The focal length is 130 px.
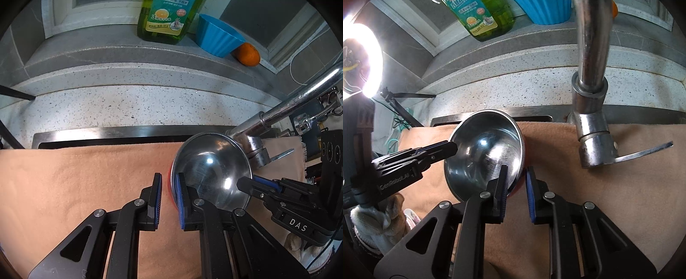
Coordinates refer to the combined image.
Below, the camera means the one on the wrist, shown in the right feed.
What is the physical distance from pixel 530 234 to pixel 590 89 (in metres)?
0.17

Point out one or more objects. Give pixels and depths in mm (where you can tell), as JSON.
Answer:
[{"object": "chrome faucet", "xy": [591, 85], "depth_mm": 90}, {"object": "ring light", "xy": [366, 64]}]

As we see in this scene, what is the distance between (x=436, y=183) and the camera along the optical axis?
220mm

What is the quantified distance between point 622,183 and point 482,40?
34.7 centimetres

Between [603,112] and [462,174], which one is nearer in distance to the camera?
[603,112]

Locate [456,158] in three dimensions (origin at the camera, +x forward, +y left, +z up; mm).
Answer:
(163, 79, -30)

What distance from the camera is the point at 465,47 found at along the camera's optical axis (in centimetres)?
25.6

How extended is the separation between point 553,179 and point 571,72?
0.20 metres

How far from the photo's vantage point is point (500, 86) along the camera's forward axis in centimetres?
27.7

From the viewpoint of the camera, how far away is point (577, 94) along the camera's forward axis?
10.5cm

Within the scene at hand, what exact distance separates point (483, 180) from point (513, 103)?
0.15 metres

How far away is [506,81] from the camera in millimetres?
274

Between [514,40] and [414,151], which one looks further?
[514,40]

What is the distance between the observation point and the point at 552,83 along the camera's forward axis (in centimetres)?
22.9

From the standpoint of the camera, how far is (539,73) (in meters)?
0.25

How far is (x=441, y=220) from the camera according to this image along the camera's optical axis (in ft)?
0.17

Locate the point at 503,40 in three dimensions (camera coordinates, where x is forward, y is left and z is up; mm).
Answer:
(204, 23, 183)

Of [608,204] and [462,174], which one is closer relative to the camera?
[608,204]
